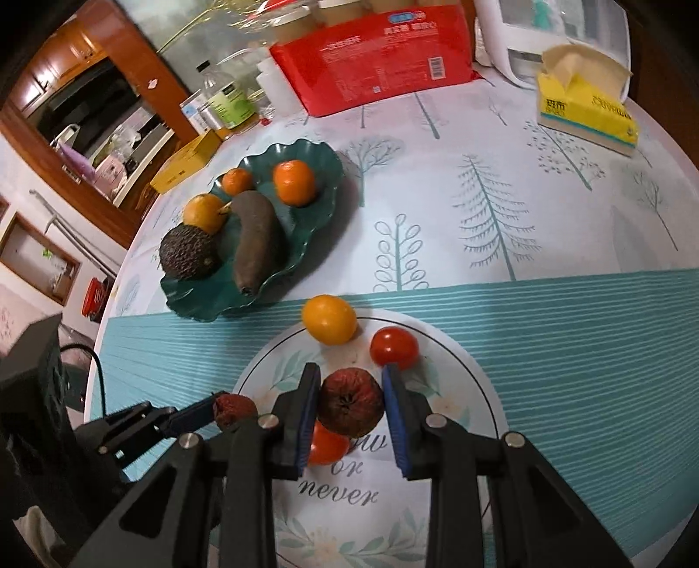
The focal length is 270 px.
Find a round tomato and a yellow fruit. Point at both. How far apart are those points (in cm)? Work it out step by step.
Round tomato: pixel (394, 344), depth ≈ 14.3 cm
Yellow fruit: pixel (328, 318), depth ≈ 15.9 cm
Offset in the image plane ≈ 3.9 cm
Depth offset = 15.9 − 14.3 = 1.6 cm
Total distance = √(offset in the image plane² + depth offset²) = √(3.9² + 1.6²) = 4.2 cm
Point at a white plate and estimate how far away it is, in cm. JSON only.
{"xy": [353, 511], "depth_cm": 12.6}
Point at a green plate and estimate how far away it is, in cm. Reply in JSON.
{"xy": [202, 300], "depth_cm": 23.6}
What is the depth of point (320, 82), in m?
0.284
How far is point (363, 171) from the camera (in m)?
0.249
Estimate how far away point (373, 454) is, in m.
0.139
